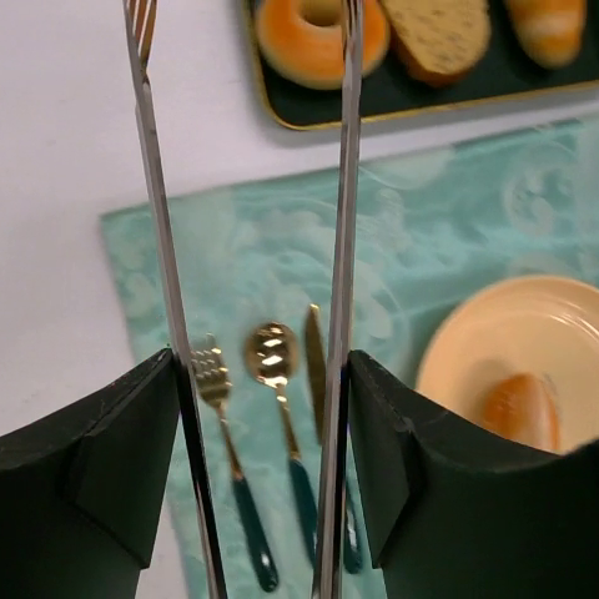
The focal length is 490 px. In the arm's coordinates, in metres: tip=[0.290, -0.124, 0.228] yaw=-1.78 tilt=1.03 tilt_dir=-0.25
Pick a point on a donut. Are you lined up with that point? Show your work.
Donut: at (298, 31)
Going straight down, the gripper lands at: (253, 368)
Error right in the picture ≈ 0.033 m
Error up in the picture ≈ 0.241 m
Picture right, in the arm's axes = (cos(yaw), sin(yaw)) = (cos(-1.78), sin(-1.78)) = (-0.208, -0.978)
Picture up, in the arm's axes = (-sin(yaw), cos(yaw)) = (0.978, -0.208)
Move = error right × picture right + error up × picture up = 0.033 × (-0.208, -0.978) + 0.241 × (0.978, -0.208) = (0.229, -0.082) m
New position = tip + move = (0.290, -0.124) + (0.229, -0.082) = (0.519, -0.206) m
Length of the move = √(0.229² + (-0.082)²) = 0.243 m
Lined up (within 0.02 m)? 0.243 ≥ 0.02, so no
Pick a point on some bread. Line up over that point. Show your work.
Bread: at (441, 36)
Going straight down, the gripper lands at: (253, 368)
Error right in the picture ≈ 0.145 m
Error up in the picture ≈ 0.253 m
Picture right, in the arm's axes = (cos(yaw), sin(yaw)) = (cos(-1.78), sin(-1.78)) = (-0.208, -0.978)
Picture up, in the arm's axes = (-sin(yaw), cos(yaw)) = (0.978, -0.208)
Move = error right × picture right + error up × picture up = 0.145 × (-0.208, -0.978) + 0.253 × (0.978, -0.208) = (0.217, -0.194) m
New position = tip + move = (0.290, -0.124) + (0.217, -0.194) = (0.507, -0.318) m
Length of the move = √(0.217² + (-0.194)²) = 0.291 m
Lined up before moving (within 0.02 m)? 0.291 ≥ 0.02, so no
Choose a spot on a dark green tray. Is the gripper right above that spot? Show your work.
Dark green tray: at (507, 74)
Going straight down, the gripper lands at: (253, 368)
Error right in the picture ≈ 0.211 m
Error up in the picture ≈ 0.240 m
Picture right, in the arm's axes = (cos(yaw), sin(yaw)) = (cos(-1.78), sin(-1.78)) = (-0.208, -0.978)
Picture up, in the arm's axes = (-sin(yaw), cos(yaw)) = (0.978, -0.208)
Move = error right × picture right + error up × picture up = 0.211 × (-0.208, -0.978) + 0.240 × (0.978, -0.208) = (0.191, -0.256) m
New position = tip + move = (0.290, -0.124) + (0.191, -0.256) = (0.481, -0.380) m
Length of the move = √(0.191² + (-0.256)²) = 0.319 m
Lined up (within 0.02 m)? 0.319 ≥ 0.02, so no
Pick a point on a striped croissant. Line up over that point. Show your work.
Striped croissant: at (548, 25)
Going straight down, the gripper lands at: (253, 368)
Error right in the picture ≈ 0.230 m
Error up in the picture ≈ 0.262 m
Picture right, in the arm's axes = (cos(yaw), sin(yaw)) = (cos(-1.78), sin(-1.78)) = (-0.208, -0.978)
Picture up, in the arm's axes = (-sin(yaw), cos(yaw)) = (0.978, -0.208)
Move = error right × picture right + error up × picture up = 0.230 × (-0.208, -0.978) + 0.262 × (0.978, -0.208) = (0.208, -0.279) m
New position = tip + move = (0.290, -0.124) + (0.208, -0.279) = (0.498, -0.403) m
Length of the move = √(0.208² + (-0.279)²) = 0.348 m
Lined up before moving (within 0.02 m)? 0.348 ≥ 0.02, so no
